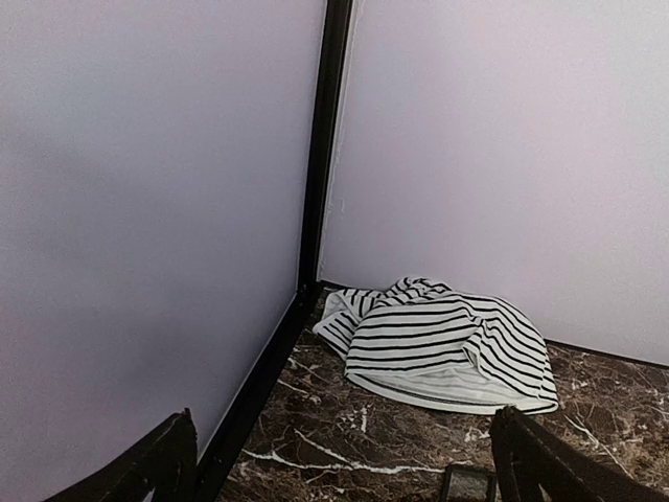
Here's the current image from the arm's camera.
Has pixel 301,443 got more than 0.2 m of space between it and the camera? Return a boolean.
True
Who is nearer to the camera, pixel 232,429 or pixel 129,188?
Pixel 129,188
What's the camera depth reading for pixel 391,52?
About 0.465 m
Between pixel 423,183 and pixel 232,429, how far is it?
About 0.457 m
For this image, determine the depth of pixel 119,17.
About 0.141 m
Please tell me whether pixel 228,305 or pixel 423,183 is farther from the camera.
Pixel 423,183
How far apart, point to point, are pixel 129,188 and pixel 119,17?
About 0.104 m
